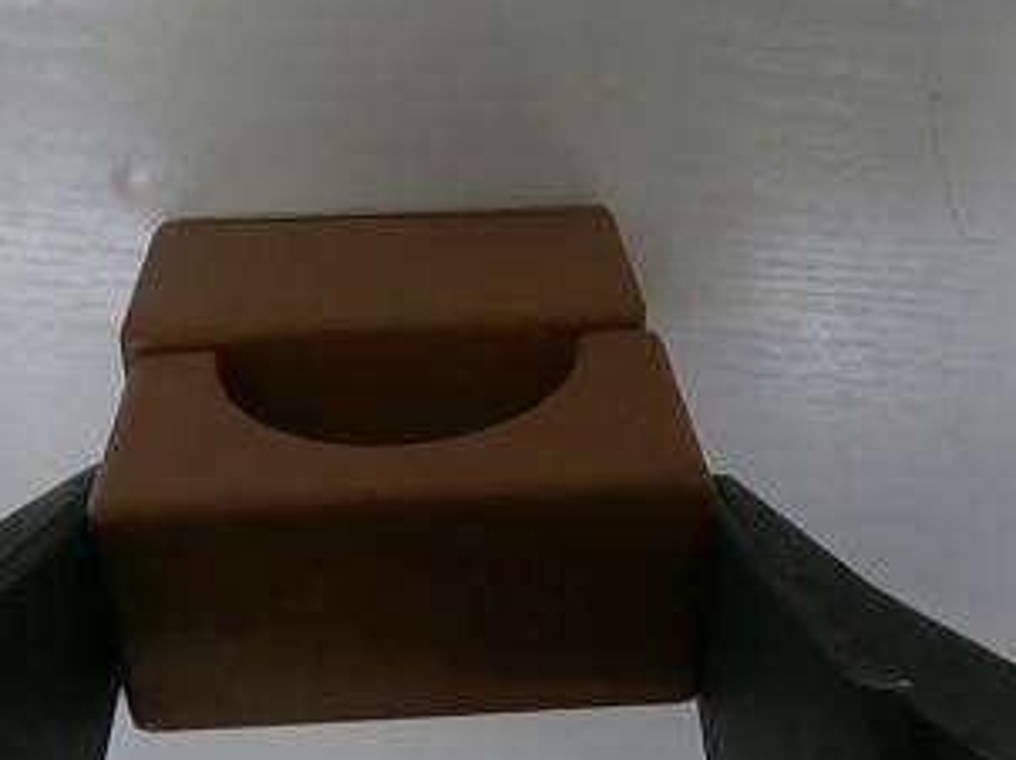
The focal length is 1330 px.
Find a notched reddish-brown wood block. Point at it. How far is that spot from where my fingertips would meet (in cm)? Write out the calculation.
Where the fingertips would meet: at (408, 503), depth: about 14.9 cm
Notched reddish-brown wood block: at (405, 485), depth: about 12.7 cm
Forward = object depth - fingertip depth = 12.7 - 14.9 = -2.2 cm
Right of the fingertips: about 0.1 cm
Down from the fingertips: about -0.4 cm
Straight-line distance = sqrt(forward^2 + right^2 + down^2) = sqrt((-2.2)^2 + 0.1^2 + (-0.4)^2) = 2.2 cm
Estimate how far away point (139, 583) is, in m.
0.13
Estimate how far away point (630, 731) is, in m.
0.22
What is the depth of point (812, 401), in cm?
19.2
